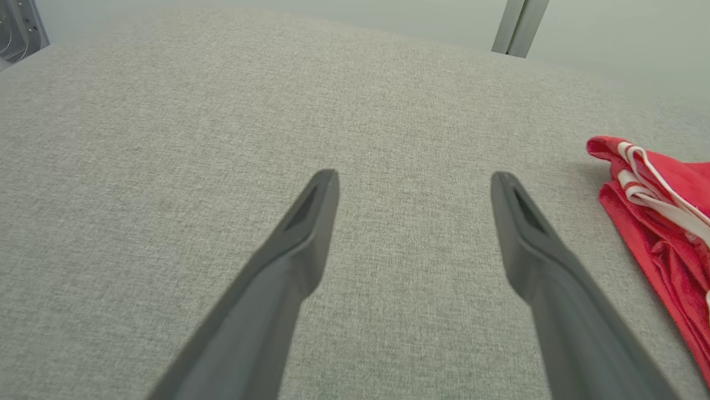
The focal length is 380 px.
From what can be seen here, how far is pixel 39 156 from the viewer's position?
0.239m

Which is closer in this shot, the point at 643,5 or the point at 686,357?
the point at 686,357

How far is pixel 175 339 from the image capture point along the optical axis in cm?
17.6

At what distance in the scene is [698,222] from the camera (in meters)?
0.191

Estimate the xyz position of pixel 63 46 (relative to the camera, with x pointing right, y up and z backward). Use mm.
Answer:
(-261, 138, -350)

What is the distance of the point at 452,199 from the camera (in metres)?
0.234

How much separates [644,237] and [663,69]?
0.725 metres

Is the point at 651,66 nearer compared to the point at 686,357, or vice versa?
the point at 686,357

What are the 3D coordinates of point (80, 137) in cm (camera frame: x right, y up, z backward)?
(-17.1, 4.0, -25.1)

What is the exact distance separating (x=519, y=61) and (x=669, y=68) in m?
0.538

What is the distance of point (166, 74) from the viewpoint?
310 millimetres

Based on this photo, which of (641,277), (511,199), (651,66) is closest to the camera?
(511,199)

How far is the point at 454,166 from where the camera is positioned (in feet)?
0.838

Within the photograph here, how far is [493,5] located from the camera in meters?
0.660

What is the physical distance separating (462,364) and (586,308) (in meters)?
0.125

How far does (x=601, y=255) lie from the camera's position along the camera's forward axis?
214 millimetres

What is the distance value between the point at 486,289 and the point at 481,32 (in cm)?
65.8

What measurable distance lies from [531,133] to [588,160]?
48 millimetres

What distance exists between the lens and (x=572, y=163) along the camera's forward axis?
0.269 metres

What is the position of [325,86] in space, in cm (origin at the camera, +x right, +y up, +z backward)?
(-2.4, 9.5, -31.3)

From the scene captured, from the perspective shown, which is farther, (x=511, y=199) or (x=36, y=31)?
(x=36, y=31)

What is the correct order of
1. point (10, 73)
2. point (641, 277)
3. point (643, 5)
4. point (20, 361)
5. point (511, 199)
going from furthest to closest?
point (643, 5), point (10, 73), point (641, 277), point (20, 361), point (511, 199)

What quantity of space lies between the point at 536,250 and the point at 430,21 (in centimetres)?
73.4
